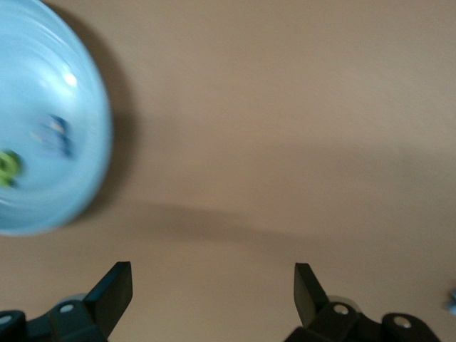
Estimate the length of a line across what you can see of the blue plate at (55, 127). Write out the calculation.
Real span ≈ 16.9 cm
Opposite edges: (55, 14), (55, 227)
Apparent span = 227 - 14 = 213 px
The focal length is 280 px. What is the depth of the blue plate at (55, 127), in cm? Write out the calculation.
Distance = focal length * real span / apparent span = 280 * 16.9 / 213 = 22.2 cm
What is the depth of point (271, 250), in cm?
25.3
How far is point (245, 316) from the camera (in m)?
0.270
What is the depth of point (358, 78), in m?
0.216
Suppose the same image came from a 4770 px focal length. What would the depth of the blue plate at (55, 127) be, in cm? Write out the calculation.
Distance = focal length * real span / apparent span = 4770 * 16.9 / 213 = 378.5 cm
